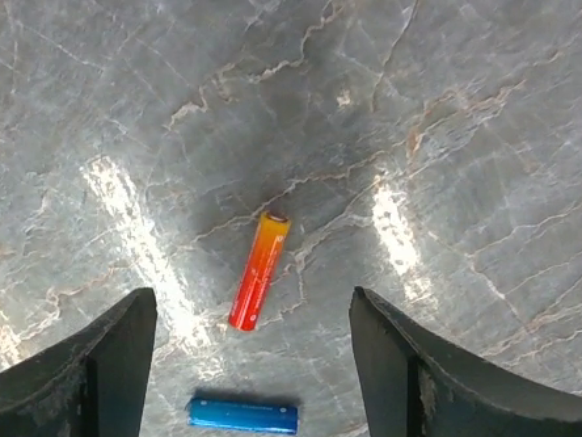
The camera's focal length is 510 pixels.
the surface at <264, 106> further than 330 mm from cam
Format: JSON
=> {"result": false}
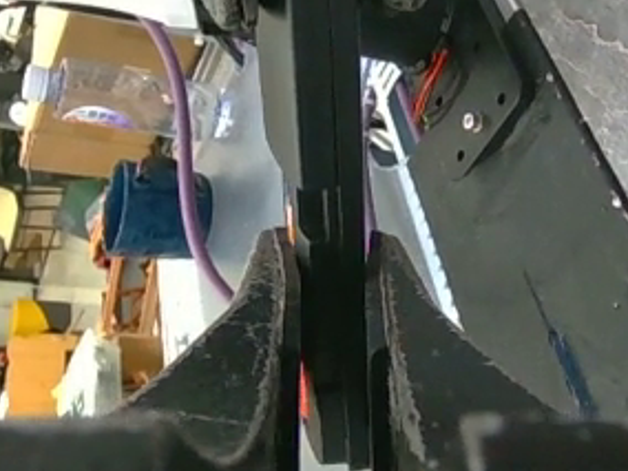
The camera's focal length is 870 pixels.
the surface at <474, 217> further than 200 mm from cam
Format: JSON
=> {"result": true}
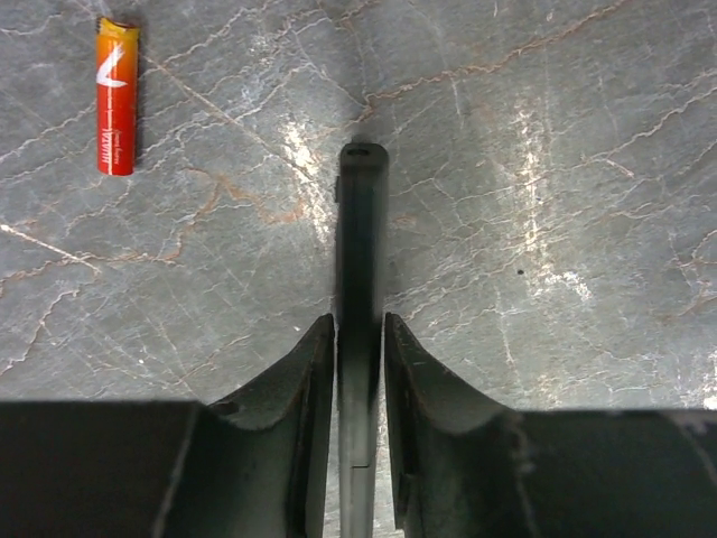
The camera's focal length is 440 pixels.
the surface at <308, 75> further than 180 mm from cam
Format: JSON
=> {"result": false}
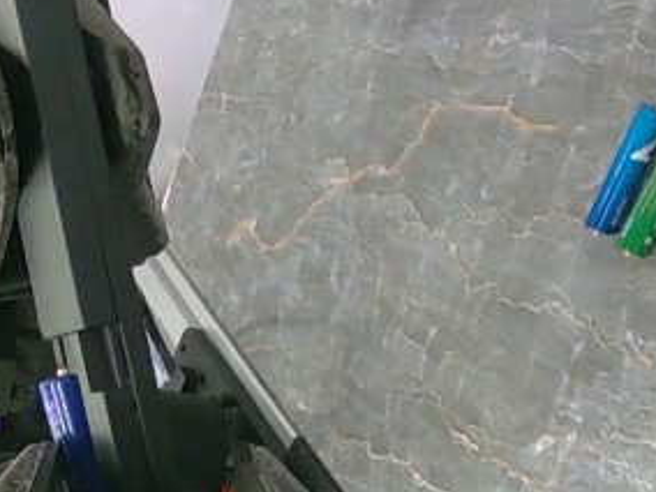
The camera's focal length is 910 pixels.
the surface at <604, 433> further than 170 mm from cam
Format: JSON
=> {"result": true}
